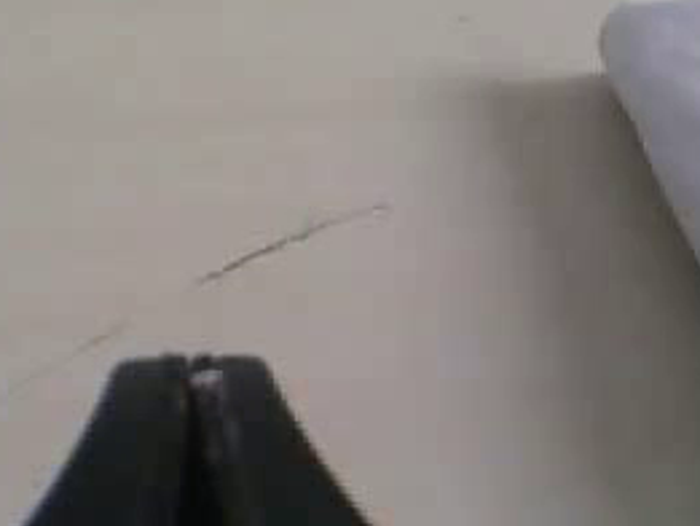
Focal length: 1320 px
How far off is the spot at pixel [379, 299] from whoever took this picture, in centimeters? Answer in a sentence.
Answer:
In camera coordinates, the spot at pixel [379, 299] has a depth of 37.9 cm.
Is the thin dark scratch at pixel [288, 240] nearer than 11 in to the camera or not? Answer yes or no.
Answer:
no
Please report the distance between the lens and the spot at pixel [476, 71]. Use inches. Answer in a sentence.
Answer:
The camera is separated from the spot at pixel [476, 71] by 18.2 in.
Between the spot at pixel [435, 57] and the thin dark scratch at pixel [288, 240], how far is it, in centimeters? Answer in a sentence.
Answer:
Measured point to point, the thin dark scratch at pixel [288, 240] and the spot at pixel [435, 57] are 10.9 cm apart.
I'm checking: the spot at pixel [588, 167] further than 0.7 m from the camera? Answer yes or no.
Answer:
no
